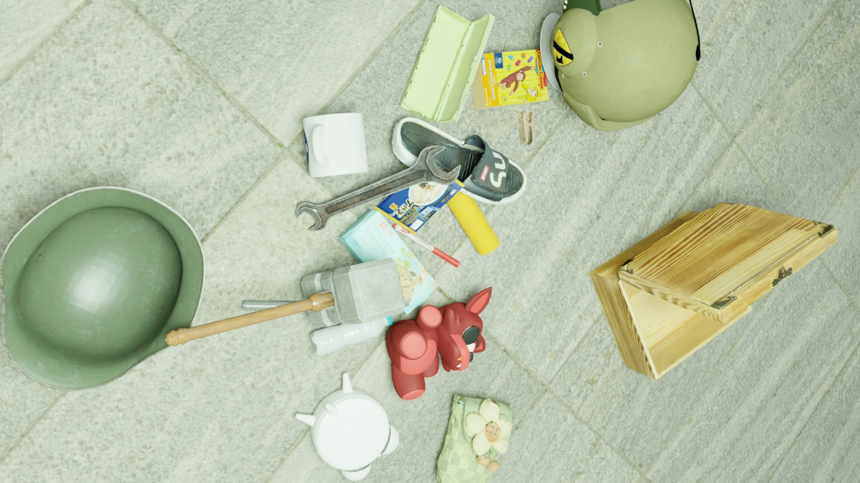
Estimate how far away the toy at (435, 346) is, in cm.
104.6
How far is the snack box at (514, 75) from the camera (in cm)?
108.3
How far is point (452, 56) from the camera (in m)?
0.976
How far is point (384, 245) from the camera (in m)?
1.004
